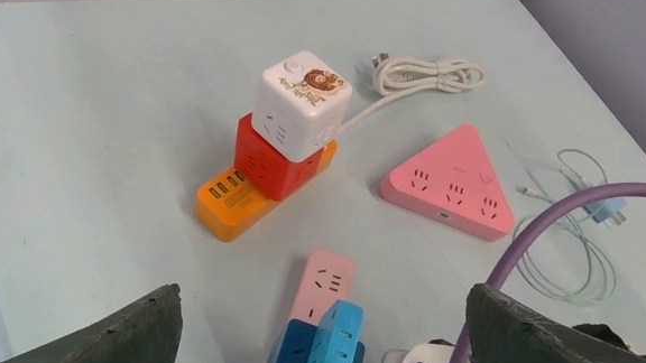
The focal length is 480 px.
<question>Seen from the wrist camera, if the arm fetches the pink triangular socket block near [442, 185] and brings it back to the gripper's starting point, is the trip out a move to the left?</question>
<answer>No</answer>
<question>Hand placement for shoving the red cube near [277, 176] away from the gripper: left or right side of it, from the camera's view?</question>
<answer>Right</answer>
<question>Is the pink triangular socket block near [442, 185] inside a full-height crop that spans from the image's left edge to the gripper?</question>
<answer>No</answer>
